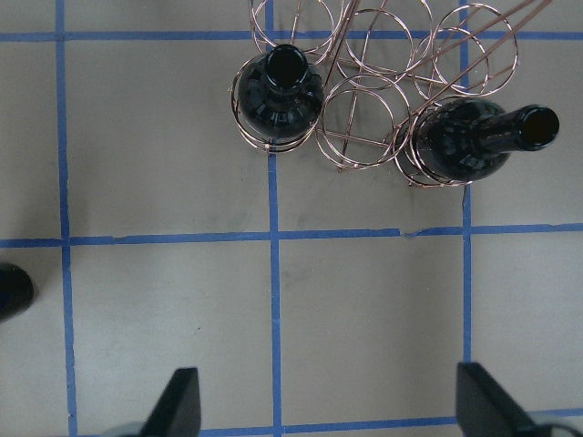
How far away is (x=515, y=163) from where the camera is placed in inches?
20.55

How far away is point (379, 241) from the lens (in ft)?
1.688

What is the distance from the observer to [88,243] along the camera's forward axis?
49.4cm

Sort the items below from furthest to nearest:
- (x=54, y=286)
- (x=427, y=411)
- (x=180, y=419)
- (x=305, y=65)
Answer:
(x=427, y=411), (x=54, y=286), (x=305, y=65), (x=180, y=419)

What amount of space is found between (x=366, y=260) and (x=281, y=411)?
0.211m

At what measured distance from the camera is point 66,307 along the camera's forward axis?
0.495 m

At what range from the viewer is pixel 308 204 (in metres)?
0.508

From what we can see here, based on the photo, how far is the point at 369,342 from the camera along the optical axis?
20.38 inches

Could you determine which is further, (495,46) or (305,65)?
(495,46)

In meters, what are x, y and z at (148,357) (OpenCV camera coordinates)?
(-0.178, 0.169, 0.503)

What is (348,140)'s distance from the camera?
0.510m

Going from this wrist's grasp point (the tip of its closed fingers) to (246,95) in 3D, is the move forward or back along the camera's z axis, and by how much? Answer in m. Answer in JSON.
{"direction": "forward", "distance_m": 0.180}

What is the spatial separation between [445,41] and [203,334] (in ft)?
1.512

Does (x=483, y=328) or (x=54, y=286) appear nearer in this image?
(x=54, y=286)

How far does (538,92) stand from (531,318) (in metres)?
0.283

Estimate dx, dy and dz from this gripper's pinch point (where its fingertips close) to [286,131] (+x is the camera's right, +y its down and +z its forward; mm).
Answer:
(-19, -129, 186)

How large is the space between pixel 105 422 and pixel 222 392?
14.4 centimetres

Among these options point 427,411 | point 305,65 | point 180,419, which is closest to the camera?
point 180,419

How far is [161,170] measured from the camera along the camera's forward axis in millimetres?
496

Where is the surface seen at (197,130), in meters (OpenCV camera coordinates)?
(-0.118, -0.101, 0.497)

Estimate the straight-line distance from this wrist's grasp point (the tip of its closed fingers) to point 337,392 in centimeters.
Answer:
39.3

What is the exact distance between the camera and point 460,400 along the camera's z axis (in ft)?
0.467

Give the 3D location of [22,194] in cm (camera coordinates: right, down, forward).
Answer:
(-31.9, -2.5, 48.8)

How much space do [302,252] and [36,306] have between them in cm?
31.9

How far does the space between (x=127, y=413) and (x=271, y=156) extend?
354mm

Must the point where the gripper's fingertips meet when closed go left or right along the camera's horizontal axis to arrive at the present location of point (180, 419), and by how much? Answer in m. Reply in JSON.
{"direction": "left", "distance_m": 0.044}

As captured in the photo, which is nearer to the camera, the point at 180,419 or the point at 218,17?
the point at 180,419
